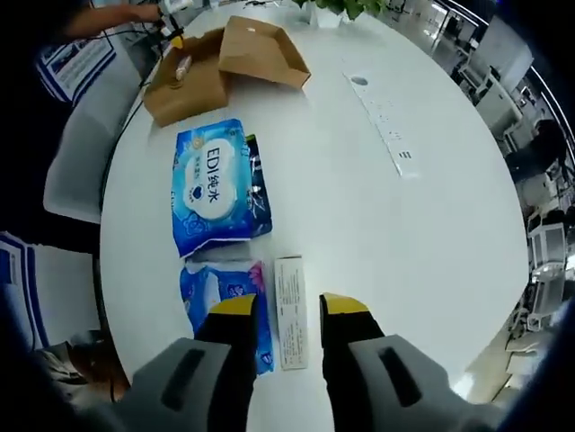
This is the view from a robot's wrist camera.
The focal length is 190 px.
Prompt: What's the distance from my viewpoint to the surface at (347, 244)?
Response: Its depth is about 23.6 centimeters.

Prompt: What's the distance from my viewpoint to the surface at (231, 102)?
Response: Its depth is about 31.0 centimeters.

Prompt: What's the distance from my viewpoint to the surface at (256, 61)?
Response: Its depth is about 22.1 centimeters.

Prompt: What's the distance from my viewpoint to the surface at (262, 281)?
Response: Its depth is about 18.8 centimeters.

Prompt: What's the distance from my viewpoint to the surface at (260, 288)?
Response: Its depth is about 18.1 centimeters.

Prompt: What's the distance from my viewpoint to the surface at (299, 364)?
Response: Its depth is about 14.2 centimeters.

